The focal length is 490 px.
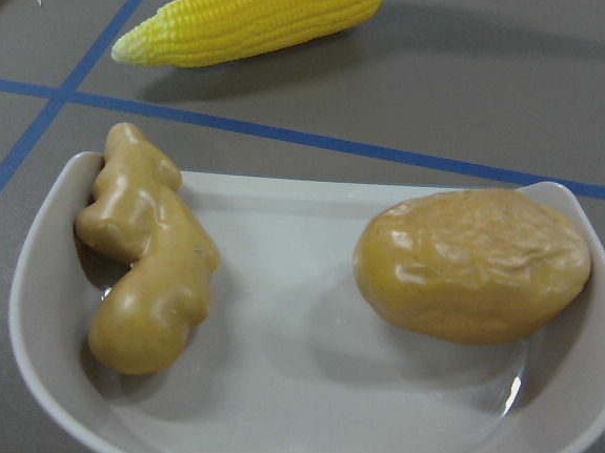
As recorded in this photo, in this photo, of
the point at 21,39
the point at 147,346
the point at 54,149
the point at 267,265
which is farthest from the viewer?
the point at 21,39

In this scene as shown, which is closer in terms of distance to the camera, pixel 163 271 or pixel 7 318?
pixel 163 271

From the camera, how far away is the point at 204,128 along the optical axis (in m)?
0.286

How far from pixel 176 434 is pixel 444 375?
110mm

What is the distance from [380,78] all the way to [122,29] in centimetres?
17.9

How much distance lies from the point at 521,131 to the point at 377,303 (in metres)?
0.177

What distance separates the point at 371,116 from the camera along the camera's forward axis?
0.985ft

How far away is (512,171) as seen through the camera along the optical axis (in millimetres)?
279

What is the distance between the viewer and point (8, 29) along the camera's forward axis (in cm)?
33.3

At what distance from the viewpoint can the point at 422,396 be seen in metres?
0.198

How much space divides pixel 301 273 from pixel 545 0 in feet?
1.075

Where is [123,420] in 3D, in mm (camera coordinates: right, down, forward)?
(-68, 75, 187)

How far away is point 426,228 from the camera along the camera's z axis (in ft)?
0.594

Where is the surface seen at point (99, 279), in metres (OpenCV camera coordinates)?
(-0.091, 0.024, 0.222)

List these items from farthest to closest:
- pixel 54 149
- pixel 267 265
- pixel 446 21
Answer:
pixel 446 21, pixel 54 149, pixel 267 265

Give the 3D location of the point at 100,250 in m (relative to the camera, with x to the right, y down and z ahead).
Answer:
(-0.087, 0.010, 0.213)

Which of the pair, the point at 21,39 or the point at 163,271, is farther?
the point at 21,39

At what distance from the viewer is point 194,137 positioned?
282 mm

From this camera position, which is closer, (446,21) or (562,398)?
(562,398)

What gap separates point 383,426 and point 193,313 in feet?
0.284

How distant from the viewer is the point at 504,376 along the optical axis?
0.671 feet

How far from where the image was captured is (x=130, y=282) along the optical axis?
0.609 feet

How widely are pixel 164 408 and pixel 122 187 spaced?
93 mm
